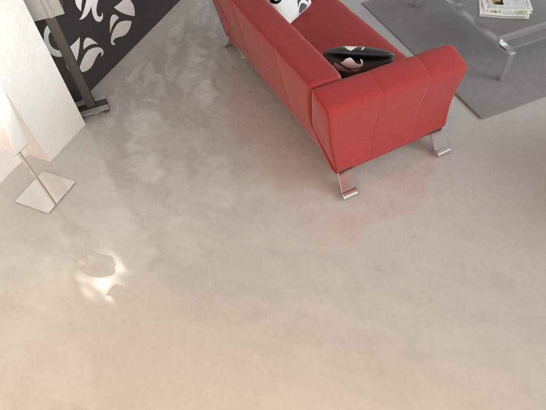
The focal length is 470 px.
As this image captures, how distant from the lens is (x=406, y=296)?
248 cm

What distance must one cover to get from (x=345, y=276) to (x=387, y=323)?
0.33 m

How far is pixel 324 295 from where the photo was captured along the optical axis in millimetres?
2514

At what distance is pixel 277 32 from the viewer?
275cm

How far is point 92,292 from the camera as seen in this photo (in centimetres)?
261

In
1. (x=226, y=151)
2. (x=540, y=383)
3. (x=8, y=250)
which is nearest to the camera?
(x=540, y=383)

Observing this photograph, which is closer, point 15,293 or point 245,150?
point 15,293

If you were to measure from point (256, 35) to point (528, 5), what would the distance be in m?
2.12

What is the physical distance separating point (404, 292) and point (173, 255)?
1.30m

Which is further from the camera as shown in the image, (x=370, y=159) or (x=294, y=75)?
(x=370, y=159)

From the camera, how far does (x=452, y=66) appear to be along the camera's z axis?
102 inches

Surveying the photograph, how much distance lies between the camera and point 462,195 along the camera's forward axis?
2.86m

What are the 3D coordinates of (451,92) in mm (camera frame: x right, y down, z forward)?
(1053, -662, 2790)

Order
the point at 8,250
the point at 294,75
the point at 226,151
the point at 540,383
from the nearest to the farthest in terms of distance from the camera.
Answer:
the point at 540,383 < the point at 294,75 < the point at 8,250 < the point at 226,151

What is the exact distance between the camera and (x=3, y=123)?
8.30 feet

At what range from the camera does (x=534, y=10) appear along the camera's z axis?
11.5 ft

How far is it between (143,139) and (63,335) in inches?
57.2

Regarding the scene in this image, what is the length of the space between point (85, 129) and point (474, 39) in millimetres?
3101

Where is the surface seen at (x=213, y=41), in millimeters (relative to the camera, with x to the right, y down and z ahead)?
(-506, -1386, 4023)

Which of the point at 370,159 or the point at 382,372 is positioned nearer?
the point at 382,372

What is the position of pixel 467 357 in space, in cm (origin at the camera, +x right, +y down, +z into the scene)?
(93, 73, 227)

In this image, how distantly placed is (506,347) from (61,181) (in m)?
2.80

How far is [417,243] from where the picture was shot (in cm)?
267
